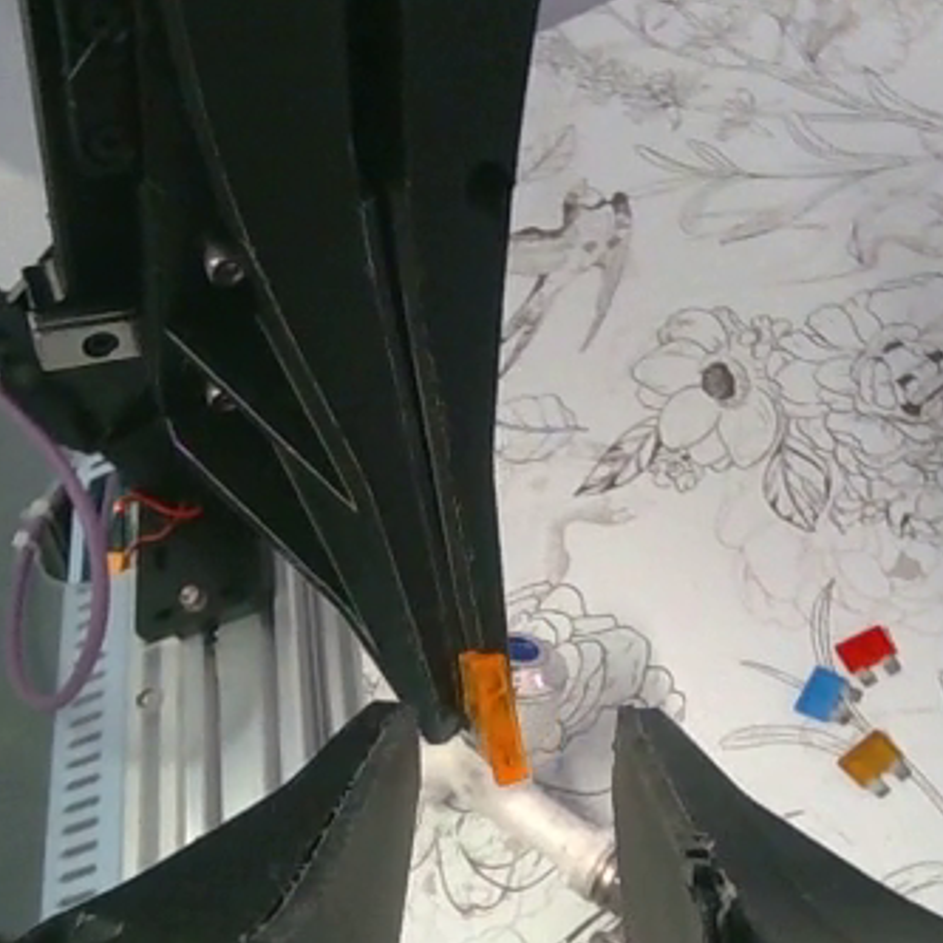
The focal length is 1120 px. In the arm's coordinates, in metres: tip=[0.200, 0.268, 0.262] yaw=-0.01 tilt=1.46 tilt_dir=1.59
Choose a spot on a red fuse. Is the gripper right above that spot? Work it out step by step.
Red fuse: at (870, 655)
Going straight down, the gripper lands at: (527, 777)
Offset right in the picture ≈ 0.057 m
Offset up in the picture ≈ 0.140 m
Picture right, in the arm's axes = (cos(yaw), sin(yaw)) = (cos(-0.01), sin(-0.01)) = (1.000, -0.010)
Picture up, in the arm's axes = (-sin(yaw), cos(yaw)) = (0.010, 1.000)
Move = offset right × picture right + offset up × picture up = 0.057 × (1.000, -0.010) + 0.140 × (0.010, 1.000) = (0.058, 0.139) m
Target = tip + move = (0.200, 0.268) + (0.058, 0.139) = (0.258, 0.407) m
Length of the move = √(0.058² + 0.139²) = 0.151 m
Lined up (within 0.02 m)? 0.151 ≥ 0.02, so no
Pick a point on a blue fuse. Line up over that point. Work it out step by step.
Blue fuse: at (825, 698)
Going straight down, the gripper lands at: (527, 777)
Offset right in the picture ≈ 0.038 m
Offset up in the picture ≈ 0.125 m
Picture right, in the arm's axes = (cos(yaw), sin(yaw)) = (cos(-0.01), sin(-0.01)) = (1.000, -0.010)
Picture up, in the arm's axes = (-sin(yaw), cos(yaw)) = (0.010, 1.000)
Move = offset right × picture right + offset up × picture up = 0.038 × (1.000, -0.010) + 0.125 × (0.010, 1.000) = (0.039, 0.125) m
Target = tip + move = (0.200, 0.268) + (0.039, 0.125) = (0.239, 0.393) m
Length of the move = √(0.039² + 0.125²) = 0.131 m
Lined up to begin with (within 0.02 m)? 0.131 ≥ 0.02, so no
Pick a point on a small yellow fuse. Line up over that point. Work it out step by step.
Small yellow fuse: at (870, 763)
Going straight down, the gripper lands at: (527, 777)
Offset right in the picture ≈ 0.049 m
Offset up in the picture ≈ 0.097 m
Picture right, in the arm's axes = (cos(yaw), sin(yaw)) = (cos(-0.01), sin(-0.01)) = (1.000, -0.010)
Picture up, in the arm's axes = (-sin(yaw), cos(yaw)) = (0.010, 1.000)
Move = offset right × picture right + offset up × picture up = 0.049 × (1.000, -0.010) + 0.097 × (0.010, 1.000) = (0.050, 0.097) m
Target = tip + move = (0.200, 0.268) + (0.050, 0.097) = (0.250, 0.365) m
Length of the move = √(0.050² + 0.097²) = 0.109 m
Lined up to begin with (within 0.02 m)? 0.109 ≥ 0.02, so no
